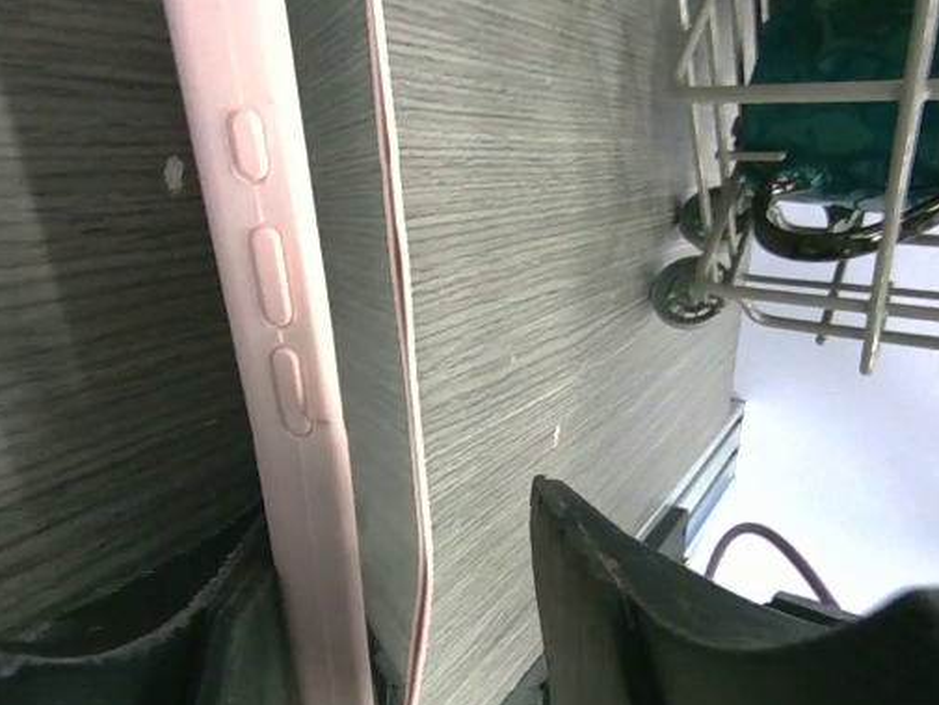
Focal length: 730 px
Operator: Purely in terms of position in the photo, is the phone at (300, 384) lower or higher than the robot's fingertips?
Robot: Higher.
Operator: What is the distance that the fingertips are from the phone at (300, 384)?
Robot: 6.4 centimetres.
